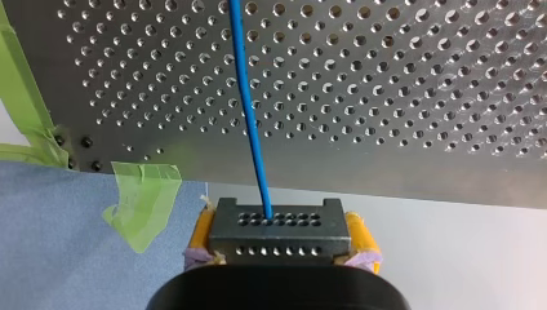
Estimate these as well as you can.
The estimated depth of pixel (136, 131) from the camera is 37.1 cm.
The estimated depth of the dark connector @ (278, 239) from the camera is 11.0 cm.
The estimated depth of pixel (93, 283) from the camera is 55.6 cm.
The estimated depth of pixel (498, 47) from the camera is 28.4 cm.
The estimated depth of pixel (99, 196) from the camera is 50.1 cm.
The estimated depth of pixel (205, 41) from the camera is 30.4 cm.
